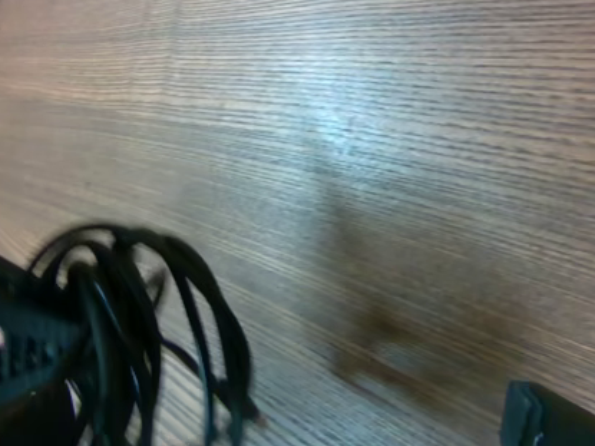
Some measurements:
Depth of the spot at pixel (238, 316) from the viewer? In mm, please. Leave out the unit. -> 236
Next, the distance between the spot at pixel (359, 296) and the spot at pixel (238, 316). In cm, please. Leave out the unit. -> 7.2
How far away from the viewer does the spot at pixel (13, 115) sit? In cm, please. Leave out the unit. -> 45.5
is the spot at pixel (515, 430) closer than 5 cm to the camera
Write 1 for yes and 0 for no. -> 0
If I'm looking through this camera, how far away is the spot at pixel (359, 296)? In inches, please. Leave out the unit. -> 7.6
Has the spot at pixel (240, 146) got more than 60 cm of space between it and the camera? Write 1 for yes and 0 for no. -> 0
